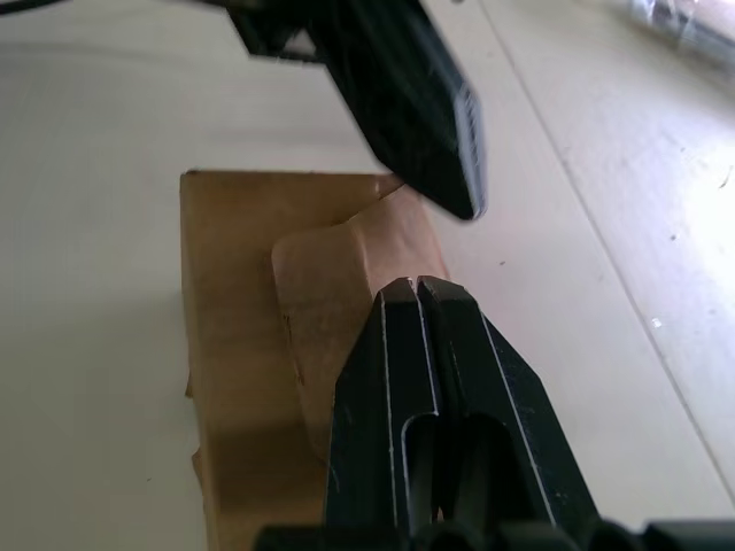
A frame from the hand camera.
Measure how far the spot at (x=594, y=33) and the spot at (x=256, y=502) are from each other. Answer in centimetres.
38.3 cm.
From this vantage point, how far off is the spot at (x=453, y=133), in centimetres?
10.6 cm.
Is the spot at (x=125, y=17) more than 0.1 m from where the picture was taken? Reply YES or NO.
YES.
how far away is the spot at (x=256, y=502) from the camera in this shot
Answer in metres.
0.087 m.
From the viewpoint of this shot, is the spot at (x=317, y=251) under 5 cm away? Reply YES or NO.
NO.
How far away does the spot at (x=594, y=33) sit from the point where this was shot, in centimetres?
33.3 cm.
